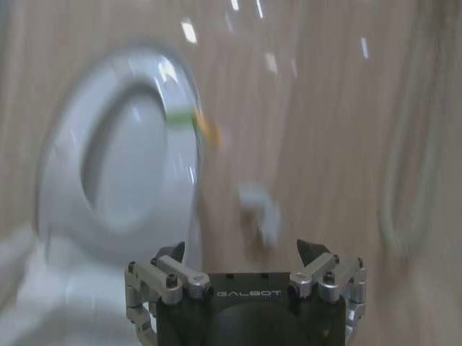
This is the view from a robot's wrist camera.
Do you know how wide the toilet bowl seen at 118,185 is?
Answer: 0.361 meters.
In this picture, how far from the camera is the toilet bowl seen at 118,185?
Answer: 0.621 meters.
